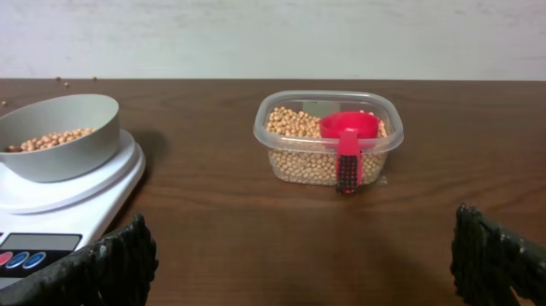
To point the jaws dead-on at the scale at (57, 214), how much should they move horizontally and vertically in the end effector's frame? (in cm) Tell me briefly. You'd move 22.7 centimetres to the left and 11.4 centimetres down.
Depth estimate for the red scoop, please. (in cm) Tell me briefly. Depth: 34.6 centimetres.
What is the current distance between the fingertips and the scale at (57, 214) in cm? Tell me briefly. My estimate: 29.8 centimetres.
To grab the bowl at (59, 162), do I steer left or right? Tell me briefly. Confirmed: left.
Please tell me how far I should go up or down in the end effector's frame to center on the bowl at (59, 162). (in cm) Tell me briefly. It's 6.6 centimetres down.
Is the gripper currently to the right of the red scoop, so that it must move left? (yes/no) no
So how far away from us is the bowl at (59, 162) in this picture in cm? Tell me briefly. The camera is 27.7 centimetres from the bowl at (59, 162).
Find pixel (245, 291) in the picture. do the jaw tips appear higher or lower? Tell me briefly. In the picture, the jaw tips appear higher than pixel (245, 291).
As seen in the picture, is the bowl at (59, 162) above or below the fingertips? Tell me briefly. The bowl at (59, 162) appears above the fingertips in the picture.
